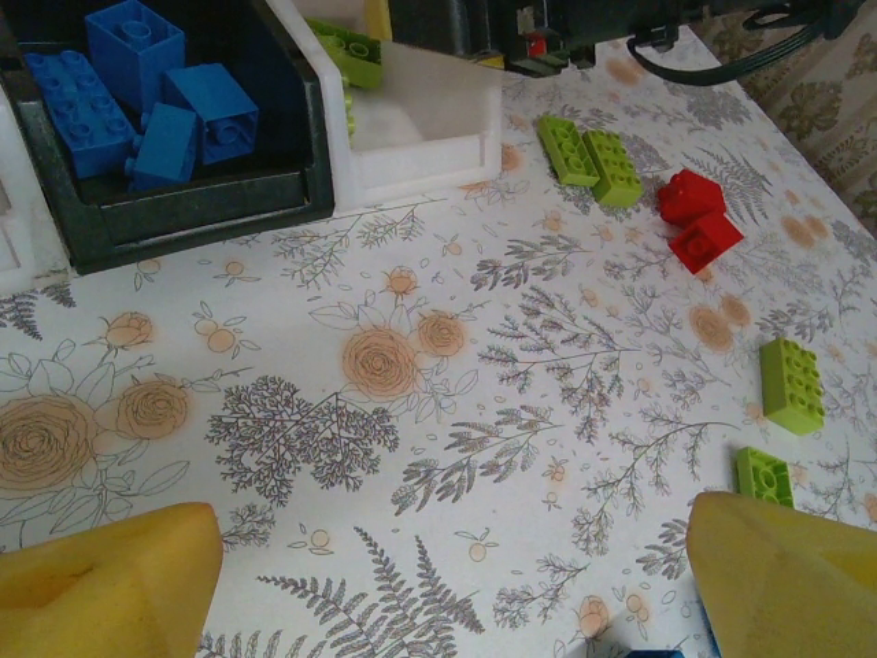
Input: Would you need to slide right to line up with the small blue lego near x=206, y=89? Answer yes or no.
Output: No
Input: Must the end effector translate rightward to align with the long green lego near x=570, y=161? Answer yes or no.
Output: Yes
Input: How big is the sideways gap from the hand to the green brick near x=789, y=376, and which way? (in inches) Roughly is fine. Use a full sentence.
Output: The left-right offset of the green brick near x=789, y=376 with respect to the end effector is 9 inches to the right.
Input: Along the approach axis only, how far from the fingertips to the small blue lego near x=206, y=89? (in inches) Roughly is fine. Use a full sentence.
Output: Looking down the gripper's axis, the fingertips are behind the small blue lego near x=206, y=89 by 9 inches.
Input: How far does the hand have to reach forward to get level with the long green lego near x=570, y=161? (in inches) Roughly is fine. Use a full sentence.
Output: The forward distance from the fingertips along the approach axis to the long green lego near x=570, y=161 is 14 inches.
Input: With 20 inches more along my pointing direction, would I still be short of the green brick near x=789, y=376? Answer yes or no.
Output: No
